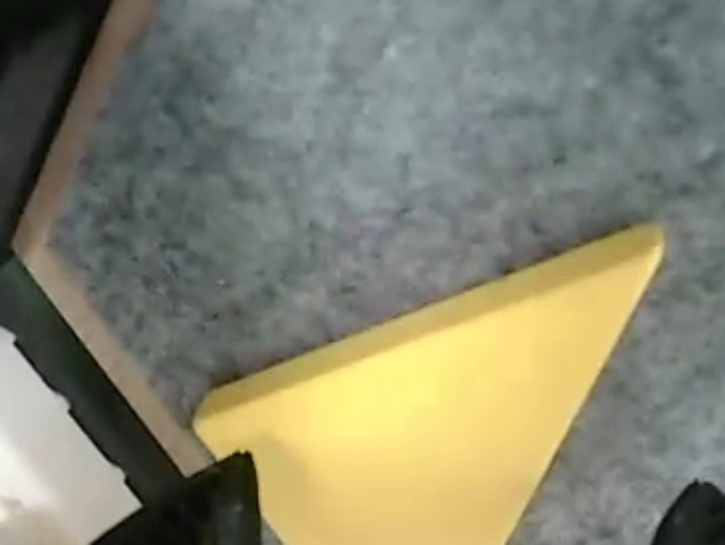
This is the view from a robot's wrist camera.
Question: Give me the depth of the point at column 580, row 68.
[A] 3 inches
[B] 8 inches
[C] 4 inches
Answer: C

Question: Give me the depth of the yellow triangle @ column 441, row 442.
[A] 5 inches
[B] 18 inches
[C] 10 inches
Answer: A

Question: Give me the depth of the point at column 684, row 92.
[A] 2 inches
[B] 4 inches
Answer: B

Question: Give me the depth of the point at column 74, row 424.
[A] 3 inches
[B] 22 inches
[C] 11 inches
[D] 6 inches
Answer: D

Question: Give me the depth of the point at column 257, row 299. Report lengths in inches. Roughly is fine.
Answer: 5 inches

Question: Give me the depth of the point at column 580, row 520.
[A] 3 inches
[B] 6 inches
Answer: B

